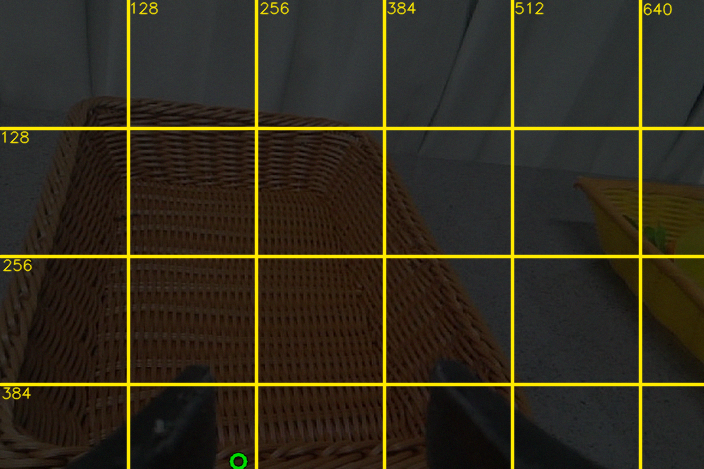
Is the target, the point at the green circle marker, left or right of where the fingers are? left
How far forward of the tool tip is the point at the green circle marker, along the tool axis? around 0.092 m
